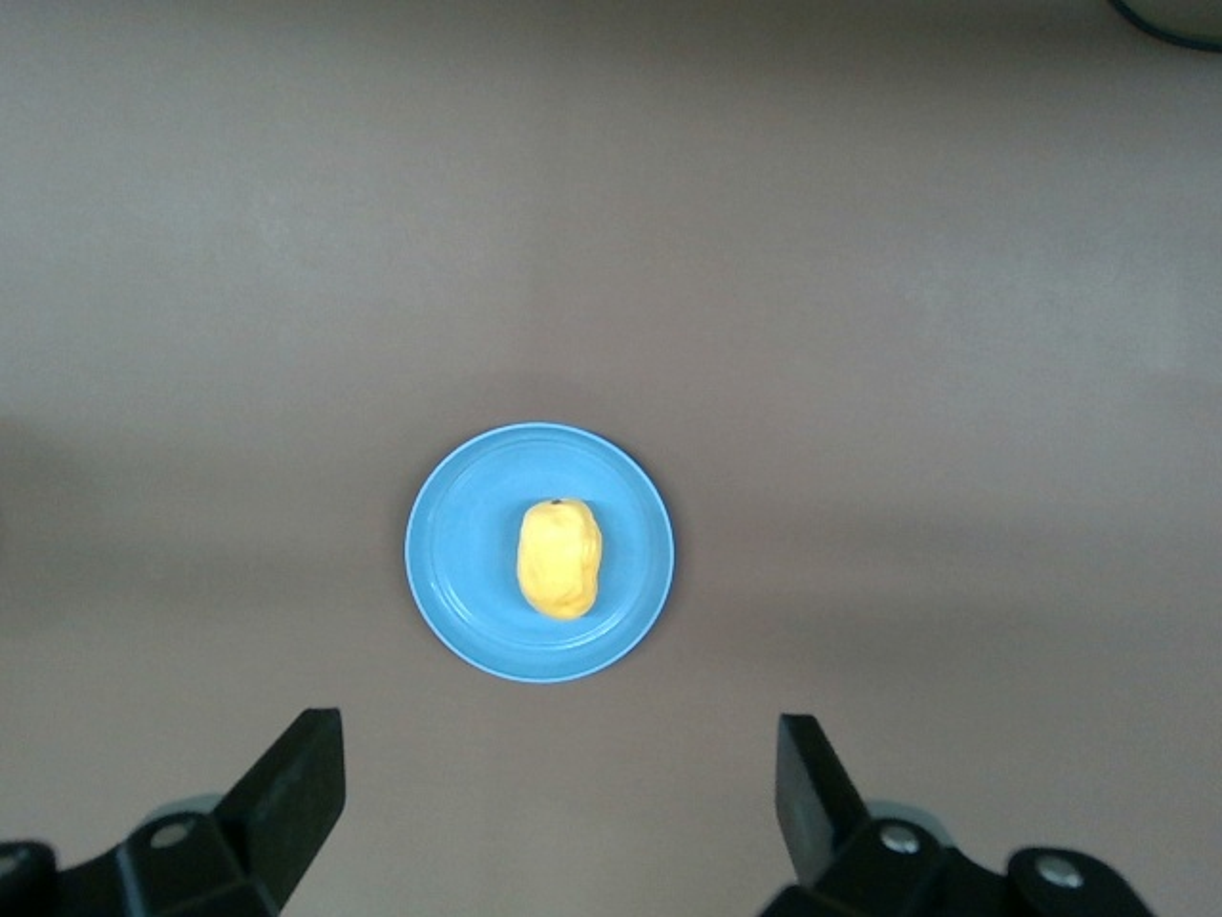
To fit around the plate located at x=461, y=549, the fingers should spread 20 cm.
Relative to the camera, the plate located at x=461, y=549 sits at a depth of 56 cm.
